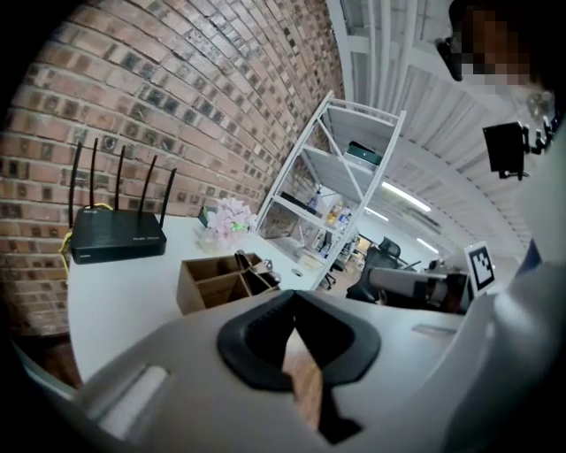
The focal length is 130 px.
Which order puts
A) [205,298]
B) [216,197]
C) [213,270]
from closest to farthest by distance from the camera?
[205,298]
[213,270]
[216,197]

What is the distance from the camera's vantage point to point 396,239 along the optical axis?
4214mm

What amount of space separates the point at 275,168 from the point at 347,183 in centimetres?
65.5

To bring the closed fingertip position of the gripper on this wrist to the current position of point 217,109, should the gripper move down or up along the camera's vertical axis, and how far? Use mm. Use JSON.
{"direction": "up", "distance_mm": 506}

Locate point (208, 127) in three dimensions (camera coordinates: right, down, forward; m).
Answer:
(-0.304, -0.381, 0.407)

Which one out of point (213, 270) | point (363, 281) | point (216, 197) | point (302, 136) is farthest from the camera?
point (363, 281)

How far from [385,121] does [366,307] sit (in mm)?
1126

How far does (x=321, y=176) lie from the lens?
52.74 inches

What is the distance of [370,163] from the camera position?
72.1 centimetres

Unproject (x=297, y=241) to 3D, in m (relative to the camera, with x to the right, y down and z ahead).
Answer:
(0.151, 0.210, 1.746)

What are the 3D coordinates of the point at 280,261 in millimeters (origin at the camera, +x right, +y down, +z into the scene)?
(-27, 180, 644)

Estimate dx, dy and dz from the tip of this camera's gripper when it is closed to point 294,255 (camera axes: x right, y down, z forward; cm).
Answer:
(7.4, 22.8, 111.3)

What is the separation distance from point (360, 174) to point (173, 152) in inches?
38.34

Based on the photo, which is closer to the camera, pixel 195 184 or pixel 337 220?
pixel 195 184

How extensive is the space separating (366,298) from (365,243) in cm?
399.7

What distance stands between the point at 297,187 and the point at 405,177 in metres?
3.032

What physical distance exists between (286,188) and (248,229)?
78.3cm

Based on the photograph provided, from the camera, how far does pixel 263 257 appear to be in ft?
1.961

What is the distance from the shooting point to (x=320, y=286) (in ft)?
7.161

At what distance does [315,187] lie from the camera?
168.2 centimetres

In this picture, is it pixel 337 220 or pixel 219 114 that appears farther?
pixel 337 220

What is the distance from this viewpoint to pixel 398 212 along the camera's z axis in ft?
12.686

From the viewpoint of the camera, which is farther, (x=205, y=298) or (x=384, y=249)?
(x=384, y=249)

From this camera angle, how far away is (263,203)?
920mm

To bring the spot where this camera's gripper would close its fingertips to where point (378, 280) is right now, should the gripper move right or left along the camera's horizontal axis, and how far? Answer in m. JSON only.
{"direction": "right", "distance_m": 0.109}

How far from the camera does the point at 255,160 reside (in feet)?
2.292

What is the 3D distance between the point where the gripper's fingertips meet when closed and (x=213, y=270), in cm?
22.3
